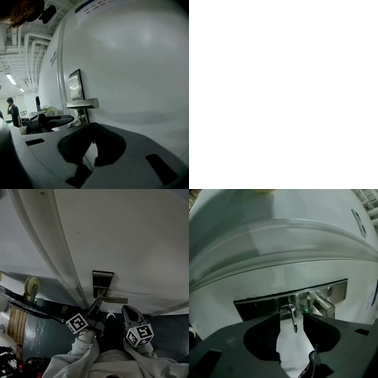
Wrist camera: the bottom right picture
Range to the lever at pixel (324, 305)? I need it in millimeters.
From where the picture was taken, the lever at pixel (324, 305) is about 99 mm away.
Say the depth of pixel (335, 304). I need it in millimeters.
The distance between the camera and pixel (335, 304) comes out to 154 mm.
How far into the scene is the plate at pixel (261, 304), counting from the camera? I need it in millimeters.
The estimated depth of the plate at pixel (261, 304) from the camera is 122 mm.
Measure how much further back pixel (281, 331) is relative to pixel (318, 298). I need it in millimeters.
With pixel (318, 298) set to zero depth, pixel (281, 331) sits at 39 mm.
depth of pixel (285, 287)
I need it in millimeters.
The z-distance from the camera to pixel (285, 287) is 125 mm.
